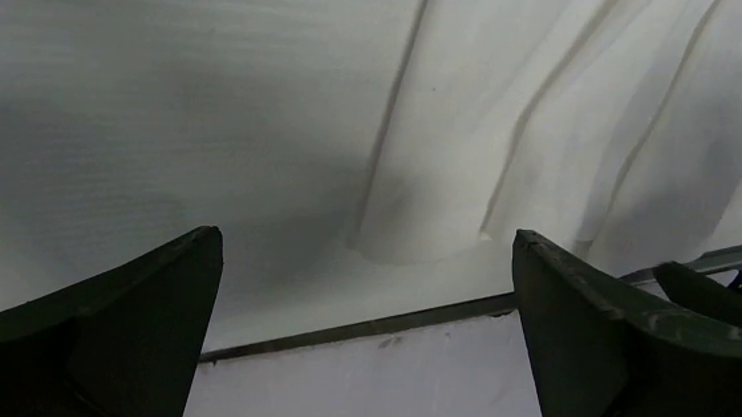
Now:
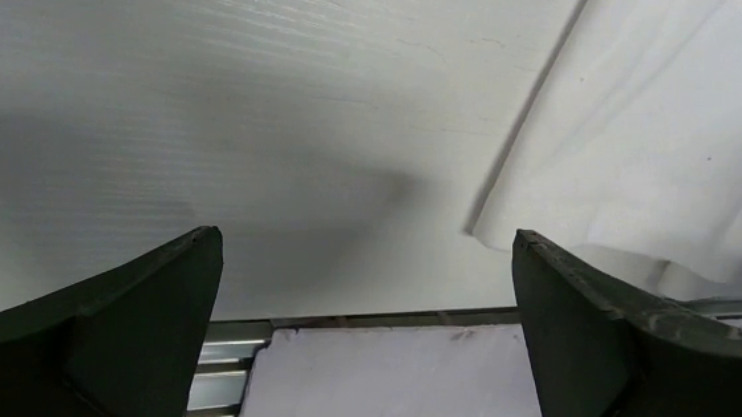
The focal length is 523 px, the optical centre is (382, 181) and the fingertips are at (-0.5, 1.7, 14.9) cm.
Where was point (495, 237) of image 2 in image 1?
[378, 248]
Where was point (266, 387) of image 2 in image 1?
[199, 416]
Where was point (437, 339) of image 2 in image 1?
[364, 348]
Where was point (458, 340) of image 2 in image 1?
[387, 347]
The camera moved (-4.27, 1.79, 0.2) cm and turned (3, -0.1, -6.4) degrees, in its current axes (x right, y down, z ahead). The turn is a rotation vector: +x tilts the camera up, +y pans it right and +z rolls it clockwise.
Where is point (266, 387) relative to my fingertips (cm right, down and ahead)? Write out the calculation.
Match in image 1: (199, 416)
Lens distortion: small
Without the rotation = (199, 416) rotated by (-3, 0.1, 6.4) degrees = (168, 427)
Shift in x = 168 - 266 = -98 px
Pixels from centre = 168 - 382 = -214 px
Depth = (focal length * move right - pixels from centre * move ahead) / shift = (523 * (-4.27) - (-214) * 0.2) / (-98) = (-2233.21 - (-42.8)) / (-98) = -2190.41 / (-98) = 22.4 cm
Right of the camera = (x - centre x) * depth / focal length = (266 - 382) * 22.4 / 523 = -5.0 cm
Down from the camera = (y - centre y) * depth / focal length = (387 - 181) * 22.4 / 523 = 8.8 cm
Offset = (right, down, depth) - fingertips = (-5.0, 8.8, 22.4) - (-0.5, 1.7, 14.9) = (-4.5, 7.1, 7.5) cm
If I closed now, would that point be between the fingertips? no
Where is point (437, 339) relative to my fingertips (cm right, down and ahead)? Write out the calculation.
Match in image 1: (364, 348)
Lens distortion: small
Without the rotation = (364, 348) rotated by (-3, 0.1, 6.4) degrees = (344, 376)
Shift in x = 344 - 437 = -93 px
Pixels from centre = 344 - 382 = -38 px
Depth = (focal length * move right - pixels from centre * move ahead) / shift = (523 * (-4.27) - (-38) * 0.2) / (-93) = (-2233.21 - (-7.6)) / (-93) = -2225.61 / (-93) = 23.9 cm
Right of the camera = (x - centre x) * depth / focal length = (437 - 382) * 23.9 / 523 = 2.5 cm
Down from the camera = (y - centre y) * depth / focal length = (339 - 181) * 23.9 / 523 = 7.2 cm
Offset = (right, down, depth) - fingertips = (2.5, 7.2, 23.9) - (-0.5, 1.7, 14.9) = (3.0, 5.5, 9.0) cm
If I closed now, would that point be between the fingertips? no
